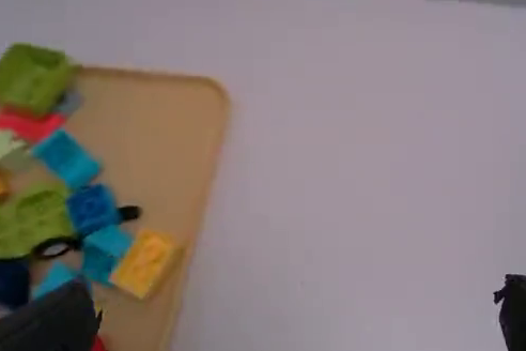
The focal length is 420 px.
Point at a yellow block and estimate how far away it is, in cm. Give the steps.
Pixel: (144, 265)
Edges: (129, 294), (166, 234)
Apparent size = √((166 − 129)² + (294 − 234)²) = 70 px
True size ≈ 5.1 cm
Distance from the camera = focal length × true size / apparent size = 420 × 5.1 / 70 = 30.6 cm
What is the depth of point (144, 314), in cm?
32.2
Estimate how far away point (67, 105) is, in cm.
41.6
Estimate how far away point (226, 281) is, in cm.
33.6
